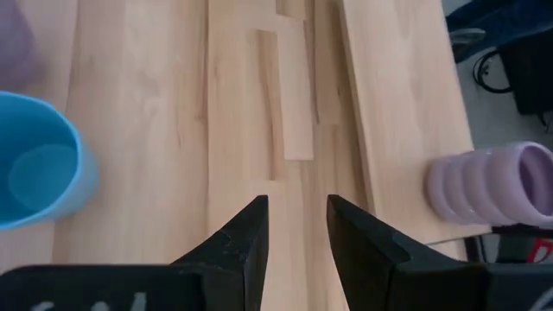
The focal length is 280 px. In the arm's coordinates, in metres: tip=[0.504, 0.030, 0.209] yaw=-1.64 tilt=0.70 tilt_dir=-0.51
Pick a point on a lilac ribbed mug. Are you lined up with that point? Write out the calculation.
Lilac ribbed mug: at (488, 185)
Going straight down, the gripper lands at: (218, 221)
Offset right in the picture: about 0.256 m
Offset up in the picture: about 0.035 m
Picture right, in the arm's axes = (cos(yaw), sin(yaw)) = (cos(-1.64), sin(-1.64)) = (-0.069, -0.998)
Picture up, in the arm's axes = (-sin(yaw), cos(yaw)) = (0.998, -0.069)
Move = offset right * picture right + offset up * picture up = 0.256 * (-0.069, -0.998) + 0.035 * (0.998, -0.069) = (0.017, -0.258) m
Target = tip + move = (0.504, 0.030) + (0.017, -0.258) = (0.521, -0.228) m
Distance to move = sqrt(0.017^2 + (-0.258)^2) = 0.259 m
Lined up (within 0.02 m)? 0.259 >= 0.02, so no
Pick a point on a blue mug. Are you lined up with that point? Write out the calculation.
Blue mug: at (48, 168)
Going straight down, the gripper lands at: (218, 221)
Offset right in the picture: about -0.163 m
Offset up in the picture: about 0.047 m
Picture right, in the arm's axes = (cos(yaw), sin(yaw)) = (cos(-1.64), sin(-1.64)) = (-0.069, -0.998)
Picture up, in the arm's axes = (-sin(yaw), cos(yaw)) = (0.998, -0.069)
Move = offset right * picture right + offset up * picture up = -0.163 * (-0.069, -0.998) + 0.047 * (0.998, -0.069) = (0.058, 0.159) m
Target = tip + move = (0.504, 0.030) + (0.058, 0.159) = (0.562, 0.189) m
Distance to move = sqrt(0.058^2 + 0.159^2) = 0.169 m
Lined up (within 0.02 m)? 0.169 >= 0.02, so no
